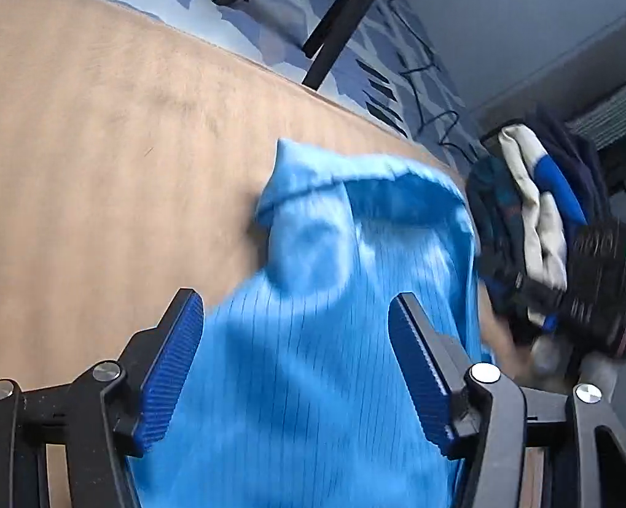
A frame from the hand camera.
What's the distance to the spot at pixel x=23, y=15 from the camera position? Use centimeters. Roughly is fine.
13 centimetres
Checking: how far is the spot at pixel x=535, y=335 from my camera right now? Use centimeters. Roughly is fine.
47 centimetres
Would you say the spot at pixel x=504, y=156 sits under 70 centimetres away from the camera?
yes
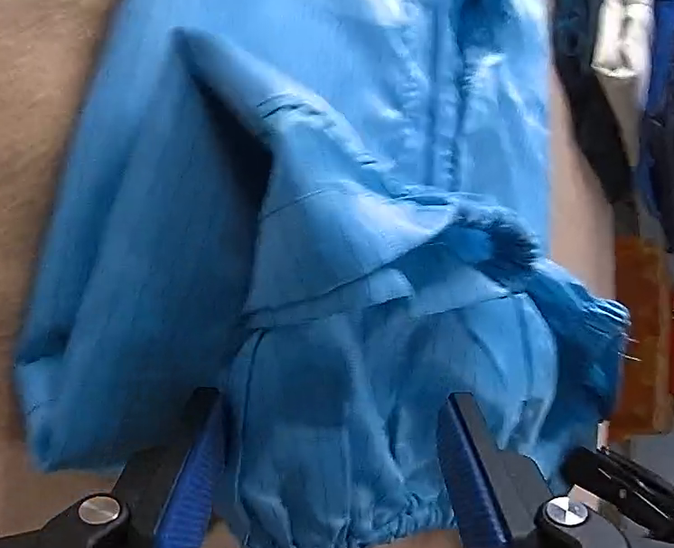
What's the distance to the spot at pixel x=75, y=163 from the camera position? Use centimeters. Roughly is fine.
12 centimetres
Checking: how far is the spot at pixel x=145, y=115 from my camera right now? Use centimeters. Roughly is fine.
13 centimetres
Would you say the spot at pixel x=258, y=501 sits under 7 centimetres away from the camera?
no
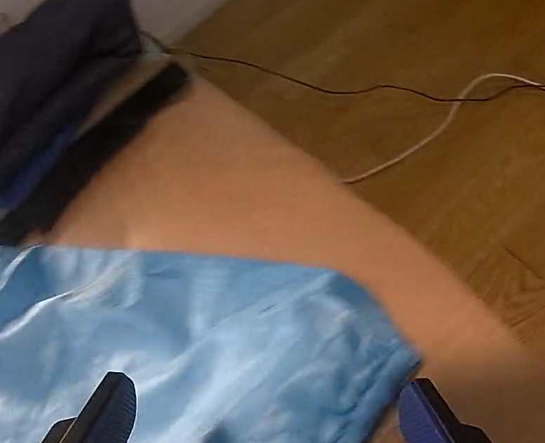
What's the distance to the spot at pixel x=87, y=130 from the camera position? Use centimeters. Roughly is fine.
36 centimetres
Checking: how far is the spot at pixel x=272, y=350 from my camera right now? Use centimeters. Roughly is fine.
19 centimetres
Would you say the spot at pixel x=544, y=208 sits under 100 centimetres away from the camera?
yes
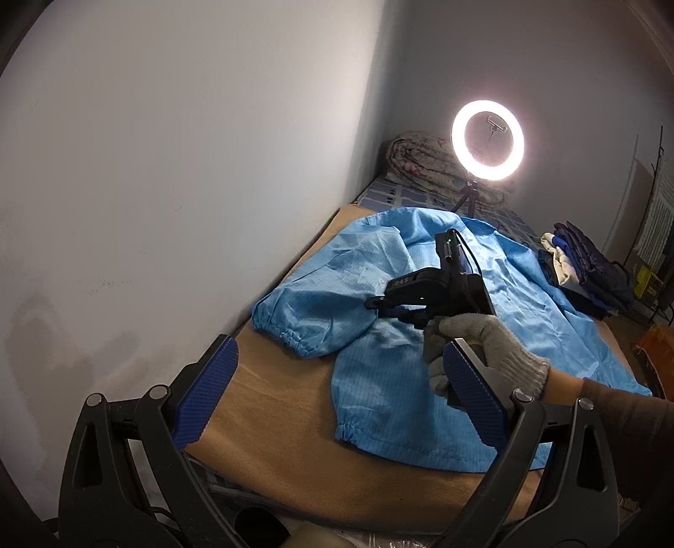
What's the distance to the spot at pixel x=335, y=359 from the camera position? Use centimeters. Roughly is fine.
34 centimetres
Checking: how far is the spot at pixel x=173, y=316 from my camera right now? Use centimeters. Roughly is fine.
22 centimetres
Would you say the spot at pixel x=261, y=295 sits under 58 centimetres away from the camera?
yes
